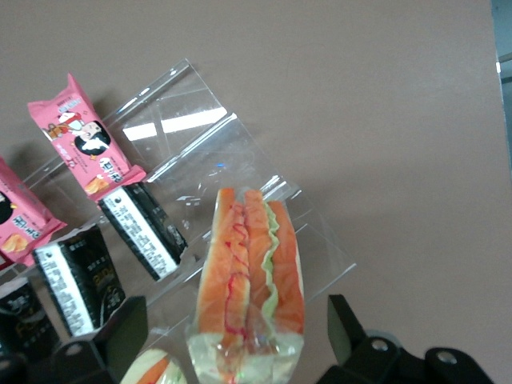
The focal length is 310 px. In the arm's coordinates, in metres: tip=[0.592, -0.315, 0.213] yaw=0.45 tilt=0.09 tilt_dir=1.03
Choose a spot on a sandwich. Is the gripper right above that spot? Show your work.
Sandwich: at (250, 273)
Spot straight below the gripper: (240, 298)
Error right in the picture ≈ 0.005 m
Error up in the picture ≈ 0.014 m
Picture right, in the arm's axes = (cos(yaw), sin(yaw)) = (cos(0.45), sin(0.45)) = (0.900, 0.435)
Picture up, in the arm's axes = (-sin(yaw), cos(yaw)) = (-0.435, 0.900)
Move = error right × picture right + error up × picture up = 0.005 × (0.900, 0.435) + 0.014 × (-0.435, 0.900) = (-0.002, 0.015) m
New position = tip + move = (0.592, -0.315) + (-0.002, 0.015) = (0.590, -0.300) m
Distance to move = √((-0.002)² + 0.015²) = 0.015 m
Lined up (within 0.02 m)? 0.015 < 0.02, so yes
